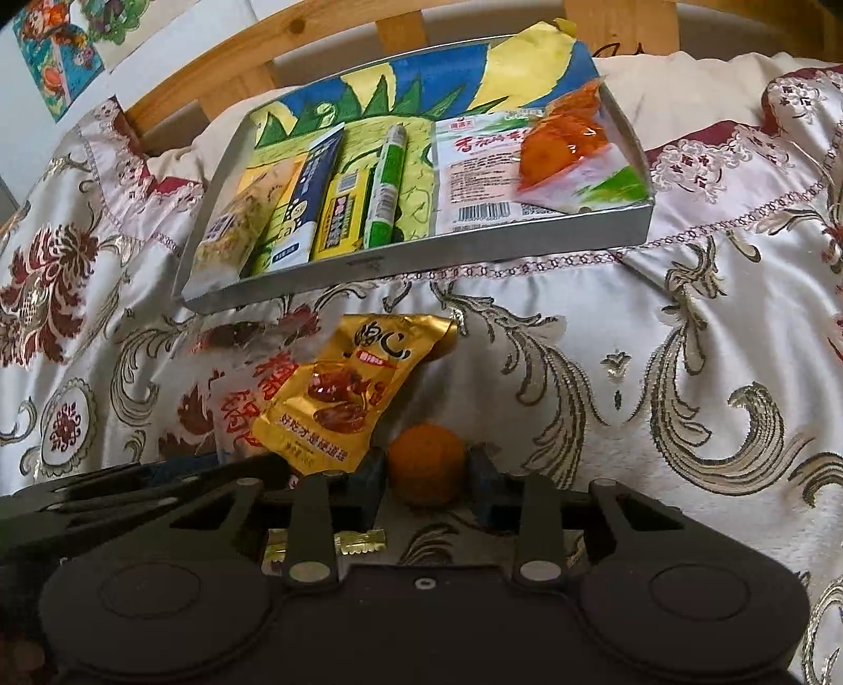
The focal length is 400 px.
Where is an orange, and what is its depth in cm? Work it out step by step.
Location: (425, 462)
Opposite edges: (427, 423), (427, 506)
Apparent size = 506 - 423 = 83 px
Real size ≈ 2.9 cm
Distance from the camera = focal length * real size / apparent size = 400 * 2.9 / 83 = 14.0 cm
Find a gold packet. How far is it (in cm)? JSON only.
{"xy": [320, 419], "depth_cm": 17.5}
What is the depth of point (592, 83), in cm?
19.1
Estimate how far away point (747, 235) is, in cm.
16.6
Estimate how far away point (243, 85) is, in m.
0.348
